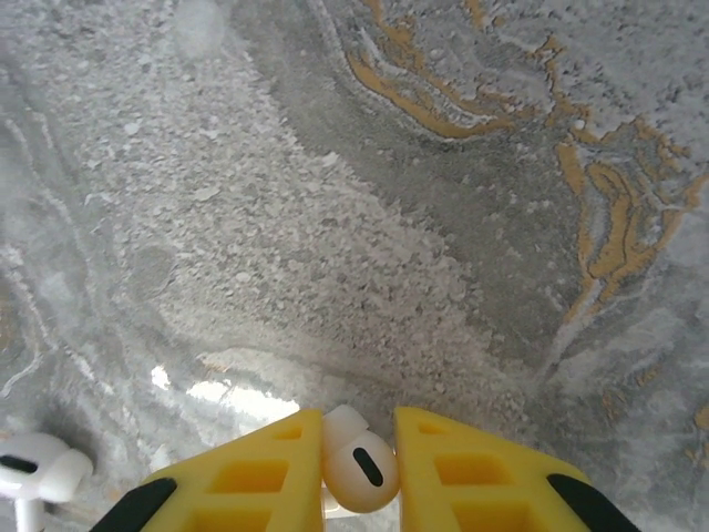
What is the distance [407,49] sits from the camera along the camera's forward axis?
84mm

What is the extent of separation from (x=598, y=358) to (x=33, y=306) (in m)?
0.14

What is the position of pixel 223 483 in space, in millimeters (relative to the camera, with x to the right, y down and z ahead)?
(-21, 35, 69)

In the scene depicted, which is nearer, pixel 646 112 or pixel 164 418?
pixel 646 112

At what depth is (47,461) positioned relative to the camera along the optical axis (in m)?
0.11

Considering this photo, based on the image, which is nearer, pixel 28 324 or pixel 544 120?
pixel 544 120

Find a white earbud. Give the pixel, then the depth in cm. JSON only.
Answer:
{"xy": [357, 476], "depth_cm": 8.3}

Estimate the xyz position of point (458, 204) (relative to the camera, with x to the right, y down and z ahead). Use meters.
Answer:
(0.021, -0.012, 0.087)

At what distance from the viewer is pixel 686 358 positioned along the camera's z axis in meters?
0.08

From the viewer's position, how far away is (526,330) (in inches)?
3.49

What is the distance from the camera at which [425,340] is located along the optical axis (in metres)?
0.09

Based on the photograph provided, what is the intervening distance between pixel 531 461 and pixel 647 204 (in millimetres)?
52

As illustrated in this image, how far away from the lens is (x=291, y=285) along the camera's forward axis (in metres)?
0.10

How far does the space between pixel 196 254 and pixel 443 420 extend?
0.07 metres

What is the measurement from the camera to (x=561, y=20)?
0.255 ft

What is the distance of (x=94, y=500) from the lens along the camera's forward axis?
120 millimetres

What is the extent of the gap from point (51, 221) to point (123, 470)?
0.07m

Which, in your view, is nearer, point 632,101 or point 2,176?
point 632,101
